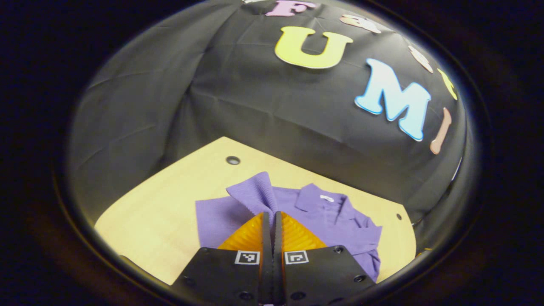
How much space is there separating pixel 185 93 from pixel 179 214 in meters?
0.907

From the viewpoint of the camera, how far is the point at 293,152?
62.1 cm

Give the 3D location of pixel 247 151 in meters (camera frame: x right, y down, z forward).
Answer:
(-0.108, -0.021, 0.612)

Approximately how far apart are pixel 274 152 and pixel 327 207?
14.78 inches

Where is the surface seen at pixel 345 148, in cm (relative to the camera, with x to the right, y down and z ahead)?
(31.8, -3.9, 52.2)

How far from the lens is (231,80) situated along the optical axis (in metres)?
0.613

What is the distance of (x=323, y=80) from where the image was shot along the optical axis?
473mm

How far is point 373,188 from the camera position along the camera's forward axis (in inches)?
21.30

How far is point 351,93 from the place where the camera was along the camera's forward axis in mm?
448

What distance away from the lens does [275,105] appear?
0.583 meters

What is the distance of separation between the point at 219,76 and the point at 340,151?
0.789m

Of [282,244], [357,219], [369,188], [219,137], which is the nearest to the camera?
[282,244]

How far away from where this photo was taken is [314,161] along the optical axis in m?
0.601

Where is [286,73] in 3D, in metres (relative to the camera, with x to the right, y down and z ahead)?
(0.067, -0.433, 0.517)

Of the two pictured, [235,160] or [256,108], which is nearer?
[235,160]

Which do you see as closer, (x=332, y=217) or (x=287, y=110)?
(x=332, y=217)

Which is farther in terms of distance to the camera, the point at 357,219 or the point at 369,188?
the point at 369,188

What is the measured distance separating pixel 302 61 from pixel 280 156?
0.541 m

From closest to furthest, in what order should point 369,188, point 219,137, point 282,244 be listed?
1. point 282,244
2. point 369,188
3. point 219,137

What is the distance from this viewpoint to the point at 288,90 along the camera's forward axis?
0.542 meters

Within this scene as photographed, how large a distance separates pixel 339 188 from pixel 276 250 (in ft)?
1.853

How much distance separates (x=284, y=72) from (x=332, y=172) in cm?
58.3

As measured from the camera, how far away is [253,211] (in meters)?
0.159
